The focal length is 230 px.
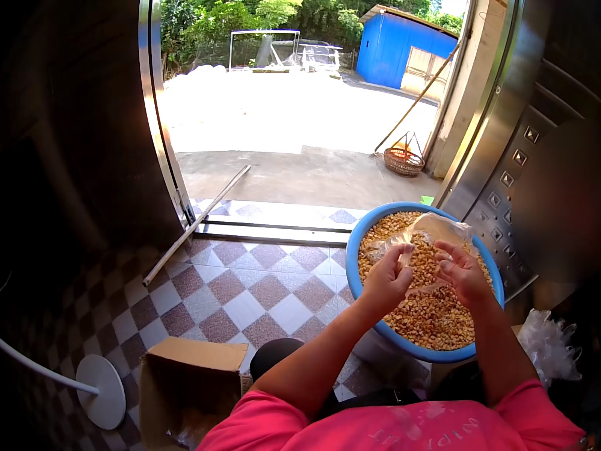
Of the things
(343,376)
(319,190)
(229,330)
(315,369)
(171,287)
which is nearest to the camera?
(315,369)

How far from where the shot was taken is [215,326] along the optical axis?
82.4 cm

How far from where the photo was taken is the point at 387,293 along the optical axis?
11.72 inches

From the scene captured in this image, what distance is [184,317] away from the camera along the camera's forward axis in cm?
82.8

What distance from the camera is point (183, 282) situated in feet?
3.088

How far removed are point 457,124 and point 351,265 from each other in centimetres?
197.1

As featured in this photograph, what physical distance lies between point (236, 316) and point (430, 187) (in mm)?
1973

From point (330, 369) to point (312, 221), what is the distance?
105.4 cm

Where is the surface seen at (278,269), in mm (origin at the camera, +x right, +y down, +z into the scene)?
(-100, 200, 1041)

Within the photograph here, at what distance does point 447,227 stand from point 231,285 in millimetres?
853

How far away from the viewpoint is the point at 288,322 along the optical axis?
0.858 metres

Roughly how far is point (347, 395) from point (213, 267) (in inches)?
31.26

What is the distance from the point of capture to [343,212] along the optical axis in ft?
4.900

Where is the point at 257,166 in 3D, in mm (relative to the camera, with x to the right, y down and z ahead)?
(-402, -546, 2062)

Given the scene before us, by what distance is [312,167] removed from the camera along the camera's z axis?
2.024m

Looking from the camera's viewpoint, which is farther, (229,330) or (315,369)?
(229,330)

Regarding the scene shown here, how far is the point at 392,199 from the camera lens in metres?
1.715

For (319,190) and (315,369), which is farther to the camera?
(319,190)

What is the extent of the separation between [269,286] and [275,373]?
0.684 metres

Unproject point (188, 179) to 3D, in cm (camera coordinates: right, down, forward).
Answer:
(-101.4, -41.6, 187.0)

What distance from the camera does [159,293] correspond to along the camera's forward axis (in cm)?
89.1

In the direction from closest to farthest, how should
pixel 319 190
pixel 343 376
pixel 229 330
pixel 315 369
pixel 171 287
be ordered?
pixel 315 369, pixel 343 376, pixel 229 330, pixel 171 287, pixel 319 190

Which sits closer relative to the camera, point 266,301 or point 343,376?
point 343,376
